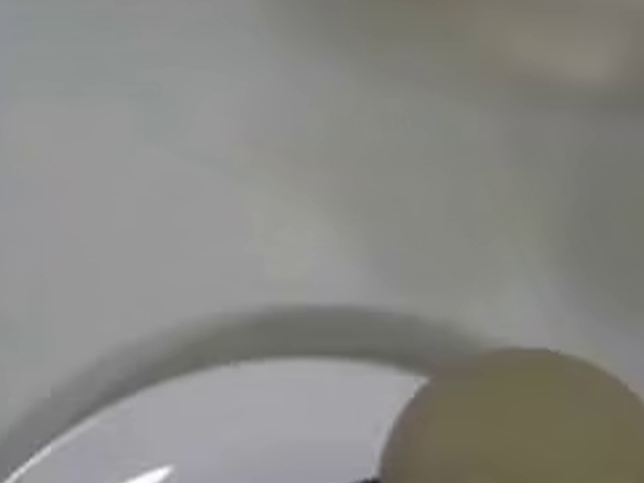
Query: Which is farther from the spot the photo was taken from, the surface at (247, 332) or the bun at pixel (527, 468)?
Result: Probably the surface at (247, 332).
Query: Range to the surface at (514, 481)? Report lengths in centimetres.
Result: That's 20.5cm.
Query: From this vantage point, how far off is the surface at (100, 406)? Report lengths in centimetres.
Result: Close to 39.3cm.
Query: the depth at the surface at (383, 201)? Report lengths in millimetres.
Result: Somewhere near 401mm.
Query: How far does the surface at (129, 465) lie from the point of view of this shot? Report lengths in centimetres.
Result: Roughly 37.3cm.
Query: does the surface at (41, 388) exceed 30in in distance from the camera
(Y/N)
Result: N.
